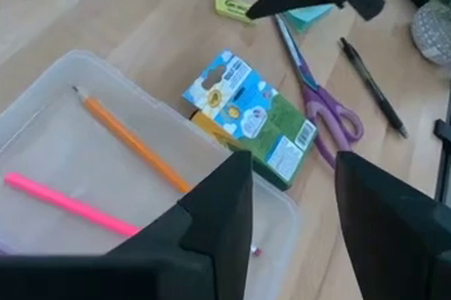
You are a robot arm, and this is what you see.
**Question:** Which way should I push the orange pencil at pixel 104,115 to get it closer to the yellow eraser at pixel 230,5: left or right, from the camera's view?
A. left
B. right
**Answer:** B

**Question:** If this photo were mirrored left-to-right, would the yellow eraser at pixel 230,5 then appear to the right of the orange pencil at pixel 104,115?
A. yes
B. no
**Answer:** B

